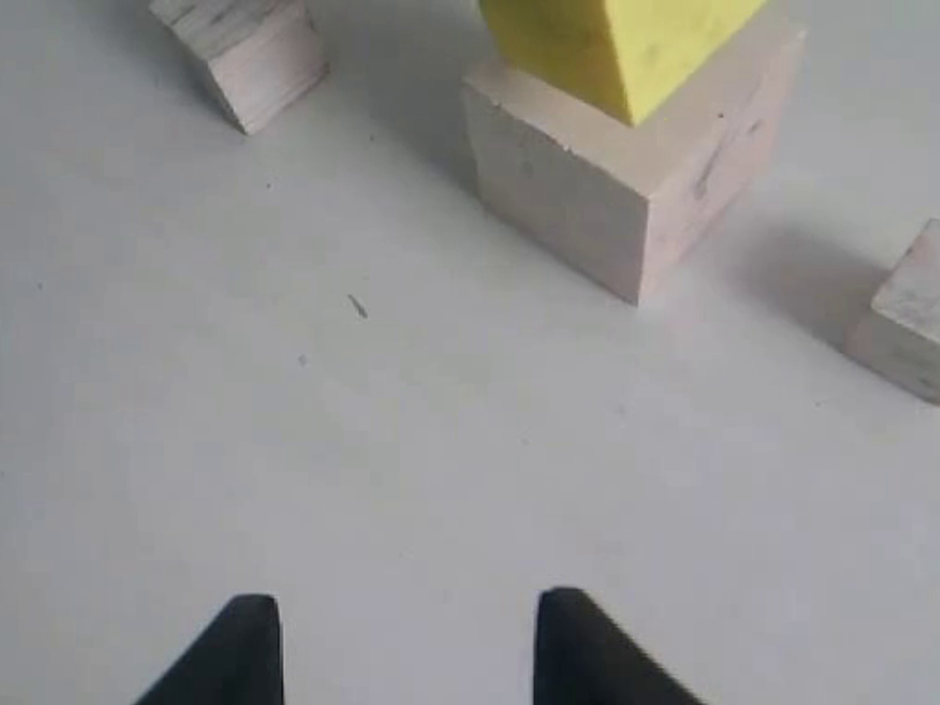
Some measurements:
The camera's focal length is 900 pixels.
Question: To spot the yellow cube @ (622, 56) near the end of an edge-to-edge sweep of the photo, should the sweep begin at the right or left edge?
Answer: Left

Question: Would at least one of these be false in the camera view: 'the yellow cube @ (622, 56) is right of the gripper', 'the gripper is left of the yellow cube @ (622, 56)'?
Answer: No

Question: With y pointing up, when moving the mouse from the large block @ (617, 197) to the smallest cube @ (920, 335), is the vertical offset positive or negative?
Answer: Negative

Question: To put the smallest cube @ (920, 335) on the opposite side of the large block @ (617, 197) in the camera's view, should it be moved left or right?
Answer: Left

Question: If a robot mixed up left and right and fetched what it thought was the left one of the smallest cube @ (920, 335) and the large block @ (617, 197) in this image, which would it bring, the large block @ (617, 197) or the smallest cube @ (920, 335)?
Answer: The smallest cube

